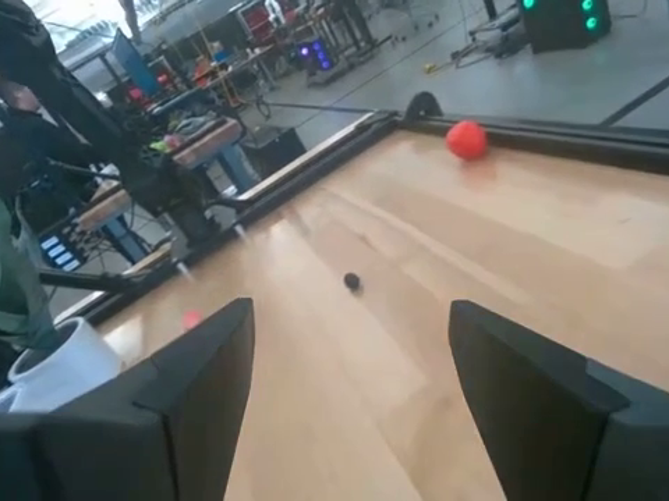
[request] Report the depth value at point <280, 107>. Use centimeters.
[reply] 476.0 cm
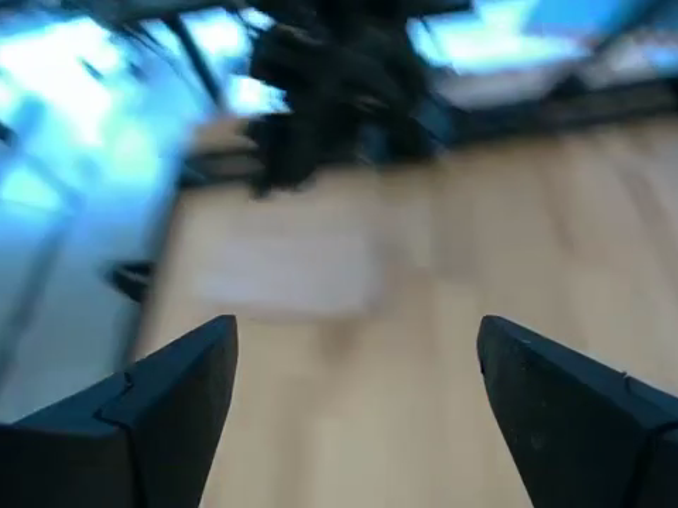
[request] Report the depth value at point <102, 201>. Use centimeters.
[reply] 212.3 cm
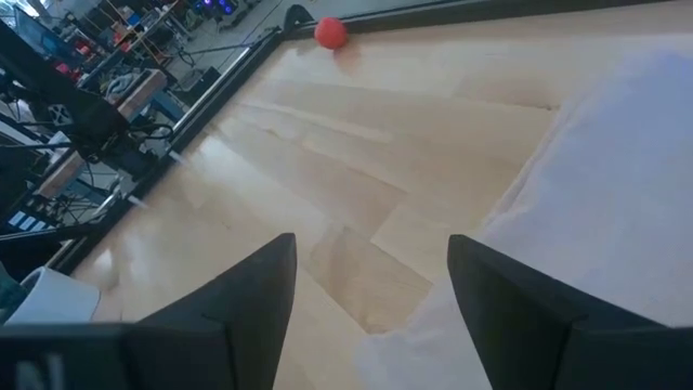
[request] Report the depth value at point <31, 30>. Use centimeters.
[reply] 291.9 cm
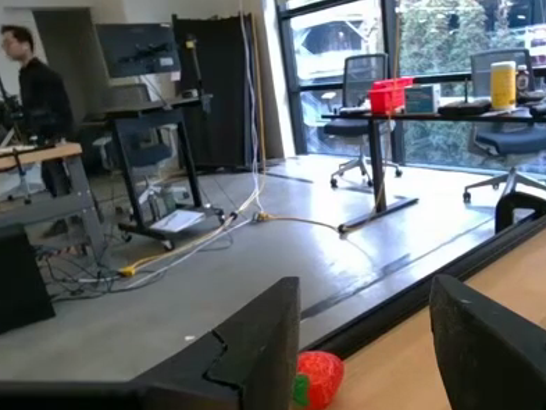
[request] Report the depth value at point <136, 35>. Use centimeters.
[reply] 297.7 cm
